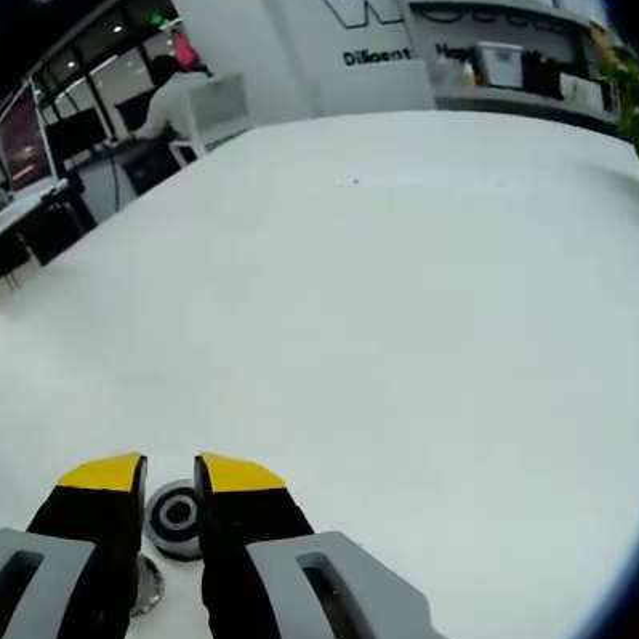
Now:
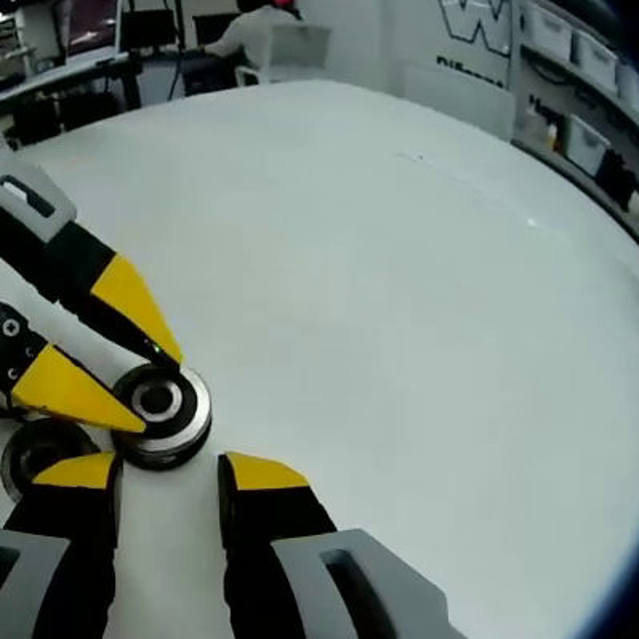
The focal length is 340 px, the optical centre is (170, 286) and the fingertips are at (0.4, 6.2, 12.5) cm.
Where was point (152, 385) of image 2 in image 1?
[175, 500]
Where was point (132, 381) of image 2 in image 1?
[156, 503]
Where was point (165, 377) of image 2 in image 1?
[180, 493]
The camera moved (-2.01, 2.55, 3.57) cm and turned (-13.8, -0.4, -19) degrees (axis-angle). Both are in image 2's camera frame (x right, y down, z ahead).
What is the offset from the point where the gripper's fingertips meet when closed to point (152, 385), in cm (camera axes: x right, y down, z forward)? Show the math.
Same point in image 1: (175, 500)
Lens distortion: too large to triangulate
Estimated depth ~ 13.2 cm
Right of the camera ~ -0.7 cm
Down from the camera ~ 4.0 cm
Offset = (right, down, depth) - fingertips = (-0.7, 4.0, 13.2) - (0.4, 6.2, 12.5) = (-1.1, -2.2, 0.7) cm
Between the fingers? no
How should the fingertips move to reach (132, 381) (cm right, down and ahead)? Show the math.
Same point in image 1: (156, 503)
Lens distortion: too large to triangulate
Estimated depth ~ 13.5 cm
Right of the camera ~ -1.6 cm
Down from the camera ~ 3.9 cm
Offset = (right, down, depth) - fingertips = (-1.6, 3.9, 13.5) - (0.4, 6.2, 12.5) = (-2.0, -2.3, 1.0) cm
Between the fingers? no
